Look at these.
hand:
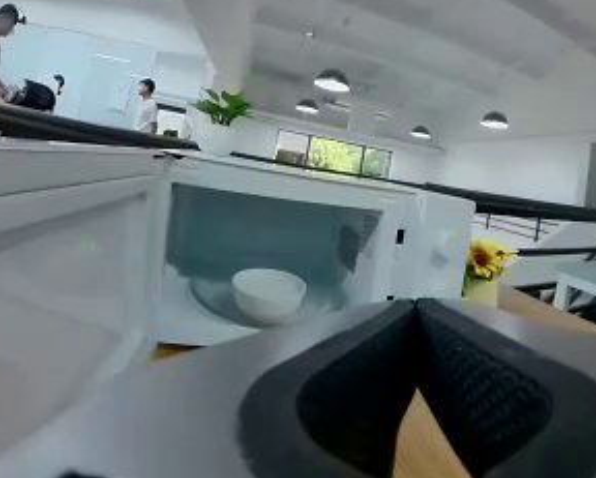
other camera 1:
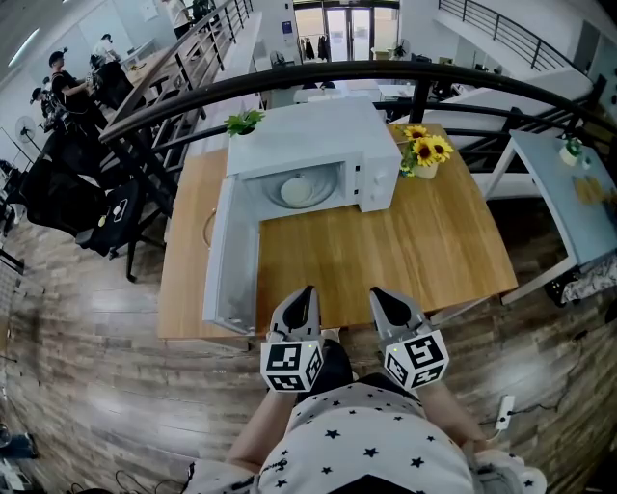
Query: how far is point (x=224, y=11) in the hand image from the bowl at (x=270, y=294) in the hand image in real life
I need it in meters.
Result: 3.63
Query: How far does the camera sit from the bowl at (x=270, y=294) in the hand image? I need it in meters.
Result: 0.47
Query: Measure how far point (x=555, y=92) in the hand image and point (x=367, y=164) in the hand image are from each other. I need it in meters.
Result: 3.82
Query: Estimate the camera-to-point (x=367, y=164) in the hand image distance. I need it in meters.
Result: 5.73
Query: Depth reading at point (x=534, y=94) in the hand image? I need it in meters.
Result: 4.06
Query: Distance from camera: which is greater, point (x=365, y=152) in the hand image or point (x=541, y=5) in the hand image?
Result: point (x=365, y=152) in the hand image
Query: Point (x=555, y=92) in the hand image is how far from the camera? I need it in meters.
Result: 3.69
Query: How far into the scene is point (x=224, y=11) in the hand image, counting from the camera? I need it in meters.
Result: 2.98
